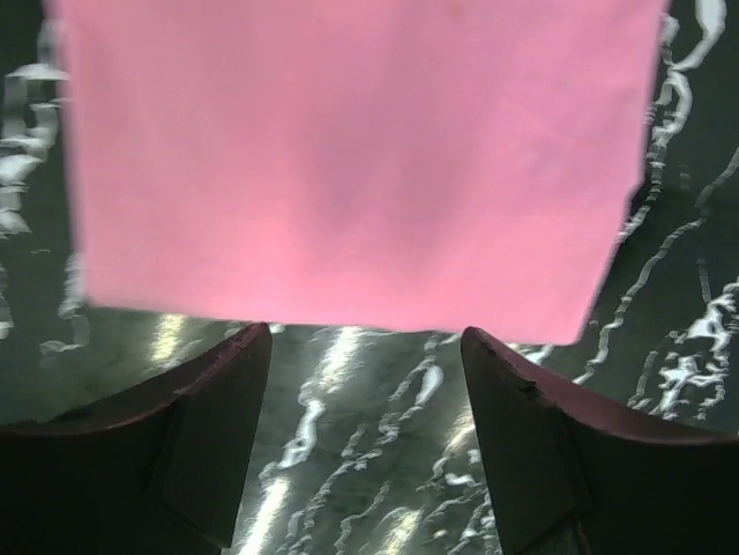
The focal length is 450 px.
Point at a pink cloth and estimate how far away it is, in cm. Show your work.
Position in the image: (396, 164)
Edge pixels: (72, 171), (641, 171)
Apparent span = 641 - 72 = 569 px
Physical span ≈ 28.1 cm
Distance = focal length · physical span / apparent span = 450 · 28.1 / 569 = 22.2 cm
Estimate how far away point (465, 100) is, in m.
0.209
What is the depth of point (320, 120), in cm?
20.8
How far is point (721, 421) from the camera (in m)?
0.299
